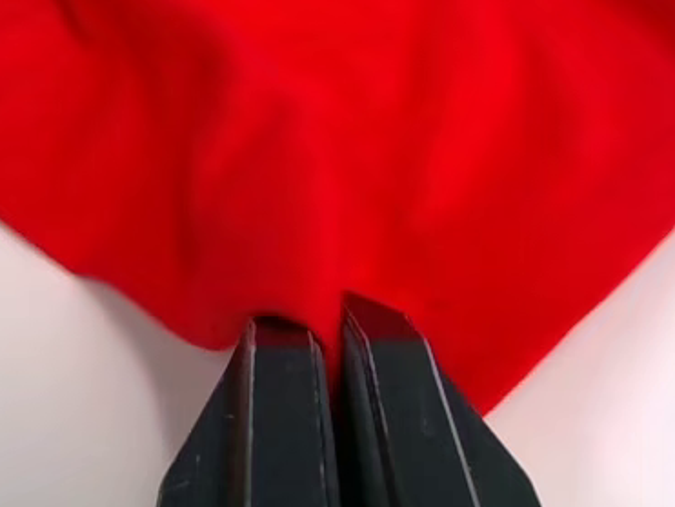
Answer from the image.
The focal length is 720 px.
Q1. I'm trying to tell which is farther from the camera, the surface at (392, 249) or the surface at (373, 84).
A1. The surface at (373, 84).

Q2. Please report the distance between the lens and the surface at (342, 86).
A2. 15.4 cm.

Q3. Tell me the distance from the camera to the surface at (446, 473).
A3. 6.1 cm.

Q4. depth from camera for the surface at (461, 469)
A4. 6.2 cm.

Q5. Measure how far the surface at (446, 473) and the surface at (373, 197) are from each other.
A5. 7.4 cm.

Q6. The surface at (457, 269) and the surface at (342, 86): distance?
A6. 5.2 cm.

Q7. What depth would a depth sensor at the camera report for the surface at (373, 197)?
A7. 13.0 cm.

